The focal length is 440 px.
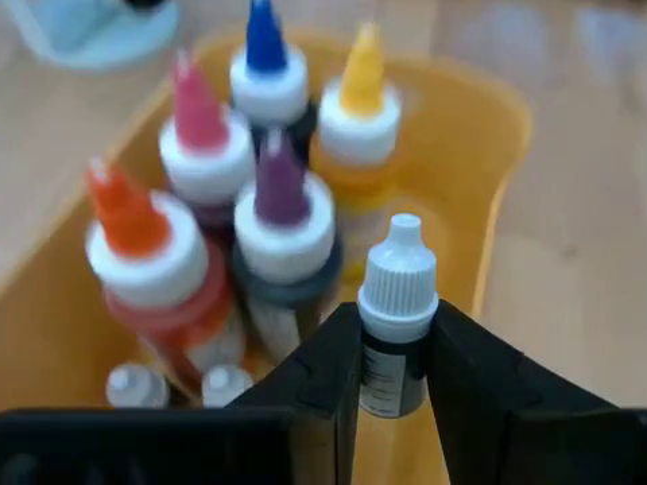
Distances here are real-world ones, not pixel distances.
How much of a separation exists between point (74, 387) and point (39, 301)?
3.5 centimetres

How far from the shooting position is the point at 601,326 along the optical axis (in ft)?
0.667

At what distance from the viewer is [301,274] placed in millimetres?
126

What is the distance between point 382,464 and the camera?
0.169 meters

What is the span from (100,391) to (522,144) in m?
0.187

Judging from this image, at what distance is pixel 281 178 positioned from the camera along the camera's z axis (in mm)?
109

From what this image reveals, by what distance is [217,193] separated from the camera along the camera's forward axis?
0.135m

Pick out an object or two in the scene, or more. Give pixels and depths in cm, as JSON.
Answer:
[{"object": "orange tray", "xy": [507, 150], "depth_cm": 17.9}, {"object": "white-capped vial", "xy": [395, 317], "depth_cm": 8.9}]

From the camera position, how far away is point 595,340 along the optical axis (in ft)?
0.654

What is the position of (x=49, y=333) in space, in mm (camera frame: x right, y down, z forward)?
(-84, 28, 139)

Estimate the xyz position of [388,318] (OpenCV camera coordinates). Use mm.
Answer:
(14, 16, 89)

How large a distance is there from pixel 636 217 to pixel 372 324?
231 mm

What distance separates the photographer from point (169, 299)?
120mm

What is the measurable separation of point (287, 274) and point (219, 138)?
45mm

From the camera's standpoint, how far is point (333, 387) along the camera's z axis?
63 millimetres

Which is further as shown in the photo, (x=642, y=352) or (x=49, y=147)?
(x=49, y=147)

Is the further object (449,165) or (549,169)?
(549,169)

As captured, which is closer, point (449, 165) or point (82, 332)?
point (82, 332)
